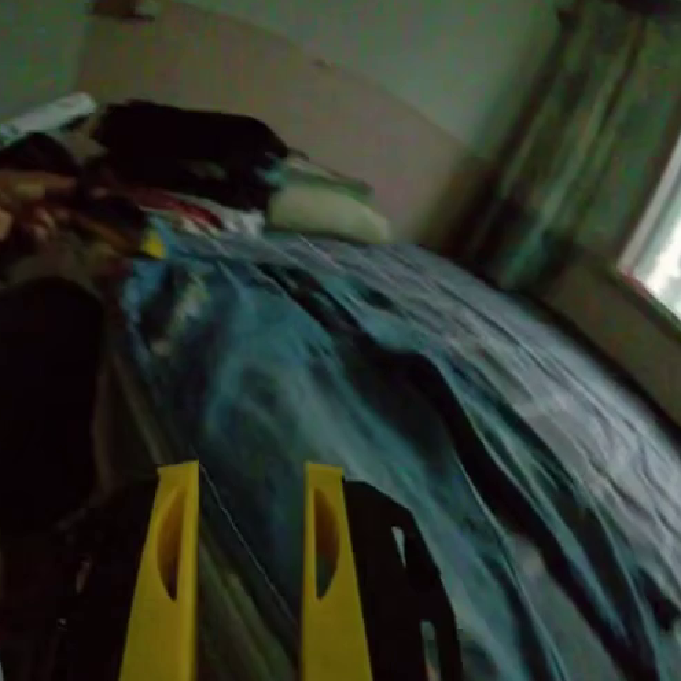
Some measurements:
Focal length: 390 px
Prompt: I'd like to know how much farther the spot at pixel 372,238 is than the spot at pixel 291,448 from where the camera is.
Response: The spot at pixel 372,238 is 1101 millimeters farther back.

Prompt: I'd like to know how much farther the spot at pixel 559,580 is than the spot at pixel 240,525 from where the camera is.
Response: The spot at pixel 559,580 is 93 millimeters farther back.

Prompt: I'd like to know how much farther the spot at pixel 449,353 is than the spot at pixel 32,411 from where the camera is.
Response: The spot at pixel 449,353 is 424 millimeters farther back.

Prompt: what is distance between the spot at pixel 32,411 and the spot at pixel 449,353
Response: Somewhere around 758 millimeters.

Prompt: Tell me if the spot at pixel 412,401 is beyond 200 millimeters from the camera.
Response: Yes

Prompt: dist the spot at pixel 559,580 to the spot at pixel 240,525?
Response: Roughly 392 millimeters in a straight line.

